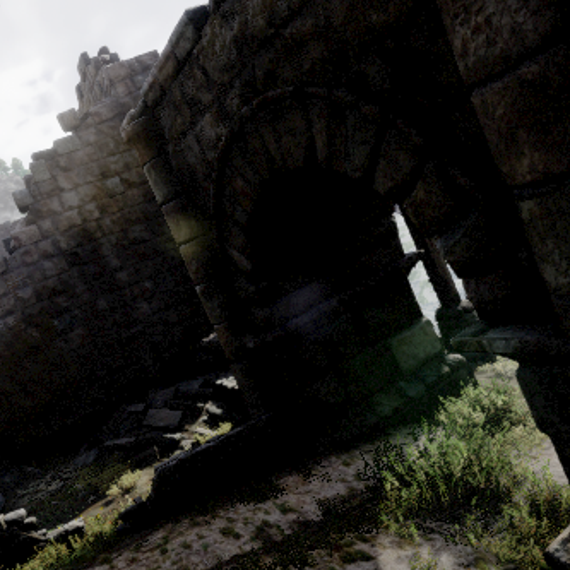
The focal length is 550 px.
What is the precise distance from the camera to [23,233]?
37.4 feet

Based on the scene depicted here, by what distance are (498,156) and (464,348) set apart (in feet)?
4.84

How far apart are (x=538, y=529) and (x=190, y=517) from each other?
364 centimetres

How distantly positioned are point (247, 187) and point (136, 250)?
6.83 meters

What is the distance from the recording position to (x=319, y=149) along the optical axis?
4.85m

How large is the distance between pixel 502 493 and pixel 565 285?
3.24 m

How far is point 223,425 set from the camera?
380 inches

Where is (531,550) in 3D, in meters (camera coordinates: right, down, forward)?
(1.93, 2.09, 4.60)

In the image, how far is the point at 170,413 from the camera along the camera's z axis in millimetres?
10298

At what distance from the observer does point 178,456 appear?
22.9 ft

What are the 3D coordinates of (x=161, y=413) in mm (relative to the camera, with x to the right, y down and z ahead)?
(-2380, 2417, 10338)

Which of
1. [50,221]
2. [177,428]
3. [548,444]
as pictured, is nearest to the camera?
[548,444]

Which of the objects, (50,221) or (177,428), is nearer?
(177,428)

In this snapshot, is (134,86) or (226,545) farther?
(134,86)

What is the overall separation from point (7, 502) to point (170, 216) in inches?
233

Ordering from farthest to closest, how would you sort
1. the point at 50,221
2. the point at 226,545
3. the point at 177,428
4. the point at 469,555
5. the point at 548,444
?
the point at 50,221 > the point at 177,428 > the point at 548,444 > the point at 226,545 > the point at 469,555

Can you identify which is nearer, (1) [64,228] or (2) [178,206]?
(2) [178,206]

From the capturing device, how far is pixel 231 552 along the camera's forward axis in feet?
18.2

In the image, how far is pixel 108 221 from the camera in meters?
12.1

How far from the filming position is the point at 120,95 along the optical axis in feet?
39.3

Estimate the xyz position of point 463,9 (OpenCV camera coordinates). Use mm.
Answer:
(929, -1467, 2944)

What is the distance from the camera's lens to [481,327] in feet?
13.5

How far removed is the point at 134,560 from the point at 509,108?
5498 mm
